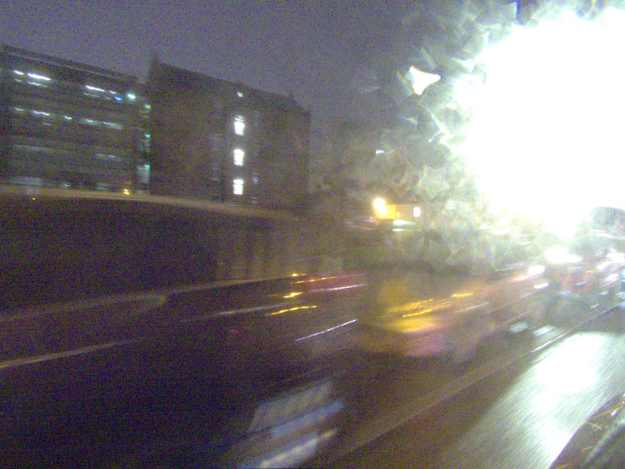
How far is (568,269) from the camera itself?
8136 mm

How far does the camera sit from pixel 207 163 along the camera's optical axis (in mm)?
48098

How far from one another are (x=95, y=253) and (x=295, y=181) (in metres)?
56.2

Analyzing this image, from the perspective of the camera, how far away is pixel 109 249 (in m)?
1.67

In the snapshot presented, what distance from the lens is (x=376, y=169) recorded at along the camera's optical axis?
52.7 ft

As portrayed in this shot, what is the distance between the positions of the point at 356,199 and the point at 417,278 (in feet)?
40.8

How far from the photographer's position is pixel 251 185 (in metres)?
51.8

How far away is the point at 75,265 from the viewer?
5.04 feet

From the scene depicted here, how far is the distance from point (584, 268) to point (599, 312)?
2.89 ft

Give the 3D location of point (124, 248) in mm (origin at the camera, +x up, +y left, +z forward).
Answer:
(-62, 878, 1753)

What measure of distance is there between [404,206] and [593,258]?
6241 centimetres

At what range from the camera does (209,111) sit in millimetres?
1921

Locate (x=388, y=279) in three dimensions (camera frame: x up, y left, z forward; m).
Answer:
(-0.54, -0.93, 4.89)

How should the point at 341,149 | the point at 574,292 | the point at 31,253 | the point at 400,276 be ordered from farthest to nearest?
the point at 341,149 > the point at 574,292 > the point at 400,276 > the point at 31,253

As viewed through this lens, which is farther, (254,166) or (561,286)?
(254,166)

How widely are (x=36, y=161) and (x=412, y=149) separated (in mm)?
37852

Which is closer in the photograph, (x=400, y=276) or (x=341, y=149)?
(x=400, y=276)

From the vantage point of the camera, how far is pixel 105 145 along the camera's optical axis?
40125mm

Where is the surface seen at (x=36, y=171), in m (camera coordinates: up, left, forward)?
(5.99, 27.16, 36.42)

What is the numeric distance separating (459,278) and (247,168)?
48.6 m

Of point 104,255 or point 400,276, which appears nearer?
point 104,255

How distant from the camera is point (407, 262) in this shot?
210 inches

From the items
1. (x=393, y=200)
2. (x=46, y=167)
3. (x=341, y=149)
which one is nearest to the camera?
(x=341, y=149)
